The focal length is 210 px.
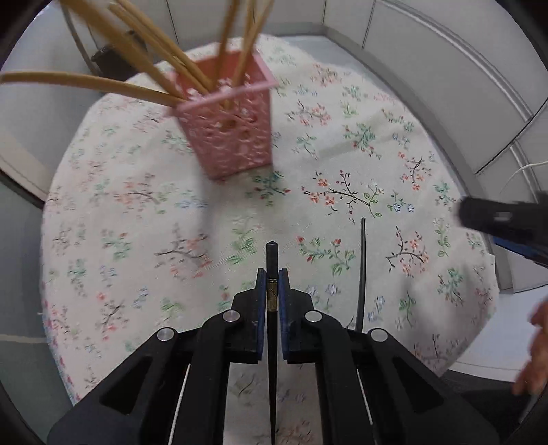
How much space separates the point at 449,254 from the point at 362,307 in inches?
5.00

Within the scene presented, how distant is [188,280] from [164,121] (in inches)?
8.18

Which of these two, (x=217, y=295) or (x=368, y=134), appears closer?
(x=217, y=295)

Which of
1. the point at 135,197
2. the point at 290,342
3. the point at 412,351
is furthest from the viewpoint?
the point at 135,197

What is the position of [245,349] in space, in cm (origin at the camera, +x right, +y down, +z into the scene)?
(-1.0, 4.3, 6.3)

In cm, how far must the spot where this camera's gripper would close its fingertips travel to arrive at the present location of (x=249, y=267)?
4.9

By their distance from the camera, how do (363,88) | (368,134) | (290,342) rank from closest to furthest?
1. (290,342)
2. (368,134)
3. (363,88)

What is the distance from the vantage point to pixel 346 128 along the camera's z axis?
0.717 ft

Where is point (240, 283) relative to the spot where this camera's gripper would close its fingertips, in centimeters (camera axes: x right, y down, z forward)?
(-2.8, 1.5, 4.0)

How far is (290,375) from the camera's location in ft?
0.47

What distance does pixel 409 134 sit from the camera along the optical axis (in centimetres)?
22.6

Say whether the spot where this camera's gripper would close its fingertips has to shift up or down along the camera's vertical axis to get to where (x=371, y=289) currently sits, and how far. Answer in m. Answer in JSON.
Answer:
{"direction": "down", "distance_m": 0.023}

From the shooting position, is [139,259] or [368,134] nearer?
[139,259]

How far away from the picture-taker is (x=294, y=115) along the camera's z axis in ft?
0.77

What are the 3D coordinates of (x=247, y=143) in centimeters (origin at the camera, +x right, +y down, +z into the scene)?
(-2.3, -6.9, 17.1)

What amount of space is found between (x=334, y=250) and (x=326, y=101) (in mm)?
203

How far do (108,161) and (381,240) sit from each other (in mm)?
349

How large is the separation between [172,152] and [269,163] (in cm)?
11.8

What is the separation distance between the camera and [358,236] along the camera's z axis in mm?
183

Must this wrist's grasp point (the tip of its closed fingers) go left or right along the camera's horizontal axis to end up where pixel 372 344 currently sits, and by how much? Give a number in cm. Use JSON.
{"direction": "right", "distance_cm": 3.5}

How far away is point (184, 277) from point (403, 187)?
0.24 meters

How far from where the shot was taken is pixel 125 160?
215mm

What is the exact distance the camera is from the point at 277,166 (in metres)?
0.21

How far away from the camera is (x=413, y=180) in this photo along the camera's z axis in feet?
0.67

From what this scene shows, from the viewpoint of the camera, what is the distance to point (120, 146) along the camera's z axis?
0.732 ft

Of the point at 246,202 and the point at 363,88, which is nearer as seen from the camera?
the point at 246,202

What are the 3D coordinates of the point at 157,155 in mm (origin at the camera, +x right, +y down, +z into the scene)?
(-140, -83, 216)
